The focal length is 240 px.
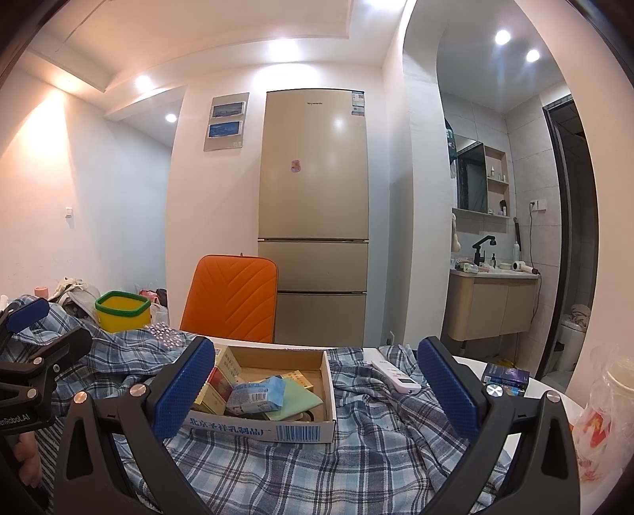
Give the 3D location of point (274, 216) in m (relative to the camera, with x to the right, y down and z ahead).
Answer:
(-0.202, -0.236, 1.114)

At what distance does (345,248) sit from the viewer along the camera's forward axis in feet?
3.69

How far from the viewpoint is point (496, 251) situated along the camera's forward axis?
1.59 metres

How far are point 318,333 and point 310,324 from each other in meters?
0.06

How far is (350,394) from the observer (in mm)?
339

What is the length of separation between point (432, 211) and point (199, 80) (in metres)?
2.18

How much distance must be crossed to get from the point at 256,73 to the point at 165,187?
2261 millimetres

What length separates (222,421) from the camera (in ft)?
0.71

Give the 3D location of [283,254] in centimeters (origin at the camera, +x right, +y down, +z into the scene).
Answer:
(-15.5, -6.1, 113.1)

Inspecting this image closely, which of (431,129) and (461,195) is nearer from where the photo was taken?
(431,129)

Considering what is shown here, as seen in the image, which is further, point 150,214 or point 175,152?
point 150,214

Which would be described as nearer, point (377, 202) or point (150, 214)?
point (377, 202)

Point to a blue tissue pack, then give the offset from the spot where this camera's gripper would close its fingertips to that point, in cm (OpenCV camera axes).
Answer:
[258,394], offset (-6.9, 11.0, 11.8)

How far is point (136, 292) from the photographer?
8.507 ft

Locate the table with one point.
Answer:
[572,404]

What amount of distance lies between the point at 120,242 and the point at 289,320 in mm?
2581

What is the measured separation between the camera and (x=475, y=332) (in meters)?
1.23

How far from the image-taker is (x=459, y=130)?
1.51 meters

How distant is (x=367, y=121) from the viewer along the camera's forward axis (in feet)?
5.04

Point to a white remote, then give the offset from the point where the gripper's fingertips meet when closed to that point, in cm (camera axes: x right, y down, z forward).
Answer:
(396, 376), offset (12.3, 13.5, 20.9)
